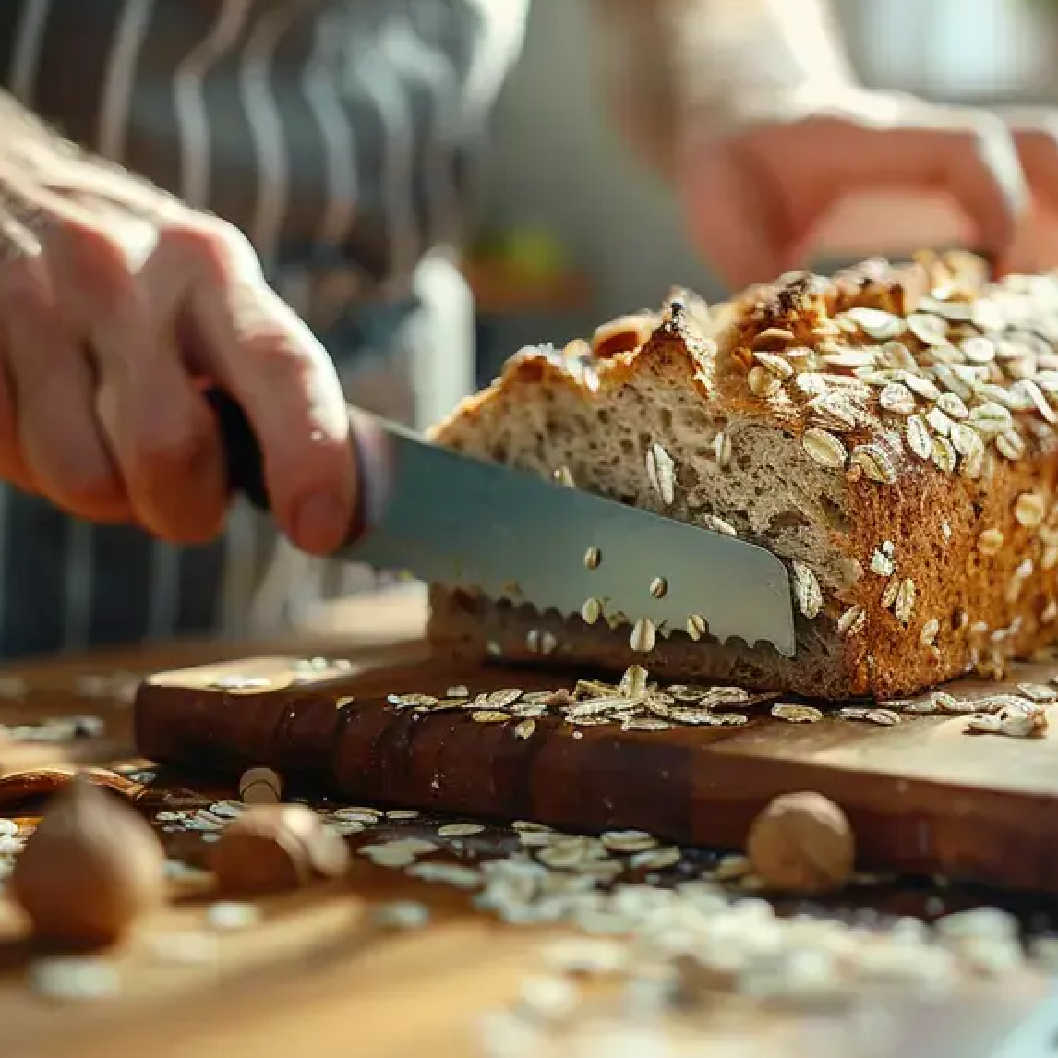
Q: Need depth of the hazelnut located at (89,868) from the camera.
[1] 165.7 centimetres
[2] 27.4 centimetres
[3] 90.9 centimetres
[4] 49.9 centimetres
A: 4
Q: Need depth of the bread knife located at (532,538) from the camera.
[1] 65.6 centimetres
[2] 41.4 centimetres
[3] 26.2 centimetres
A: 1
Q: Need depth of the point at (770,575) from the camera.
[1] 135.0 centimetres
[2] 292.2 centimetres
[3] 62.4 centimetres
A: 3
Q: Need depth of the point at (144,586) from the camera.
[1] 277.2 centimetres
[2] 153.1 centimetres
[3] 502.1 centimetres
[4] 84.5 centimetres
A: 4
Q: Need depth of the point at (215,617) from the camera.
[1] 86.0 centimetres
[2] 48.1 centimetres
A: 1
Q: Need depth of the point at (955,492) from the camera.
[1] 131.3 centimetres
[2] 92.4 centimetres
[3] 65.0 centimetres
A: 3
